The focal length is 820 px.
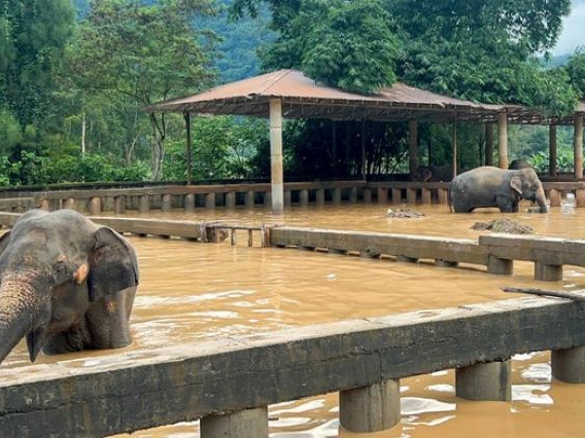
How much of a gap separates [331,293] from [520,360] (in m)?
3.46

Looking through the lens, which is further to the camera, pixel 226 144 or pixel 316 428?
pixel 226 144

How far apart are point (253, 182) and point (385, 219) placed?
10042 mm

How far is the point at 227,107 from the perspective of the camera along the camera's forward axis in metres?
26.1

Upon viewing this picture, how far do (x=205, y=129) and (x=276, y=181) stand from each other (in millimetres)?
8956

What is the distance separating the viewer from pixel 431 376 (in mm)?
5730

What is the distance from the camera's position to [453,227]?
17697 mm

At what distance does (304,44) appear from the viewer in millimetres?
29569

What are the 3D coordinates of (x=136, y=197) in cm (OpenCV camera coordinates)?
(-505, -68, 2638)

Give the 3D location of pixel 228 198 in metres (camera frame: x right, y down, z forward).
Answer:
(-2.20, -0.69, 27.90)

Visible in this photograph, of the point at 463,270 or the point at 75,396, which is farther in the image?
the point at 463,270

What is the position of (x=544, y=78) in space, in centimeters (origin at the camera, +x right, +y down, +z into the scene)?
(915, -511, 2981)

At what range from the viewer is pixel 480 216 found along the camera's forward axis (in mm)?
20758

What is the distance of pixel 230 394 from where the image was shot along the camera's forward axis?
407 cm

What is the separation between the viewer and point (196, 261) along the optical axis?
41.5 ft

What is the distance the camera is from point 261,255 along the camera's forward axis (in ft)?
43.7

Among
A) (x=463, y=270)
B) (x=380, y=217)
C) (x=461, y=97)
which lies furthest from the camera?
(x=461, y=97)

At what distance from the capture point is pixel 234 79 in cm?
5971

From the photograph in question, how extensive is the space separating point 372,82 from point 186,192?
6.99m

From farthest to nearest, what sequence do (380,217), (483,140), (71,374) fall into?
(483,140) > (380,217) > (71,374)

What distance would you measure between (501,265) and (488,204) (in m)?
11.4

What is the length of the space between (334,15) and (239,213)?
24.4ft

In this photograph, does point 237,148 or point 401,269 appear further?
point 237,148
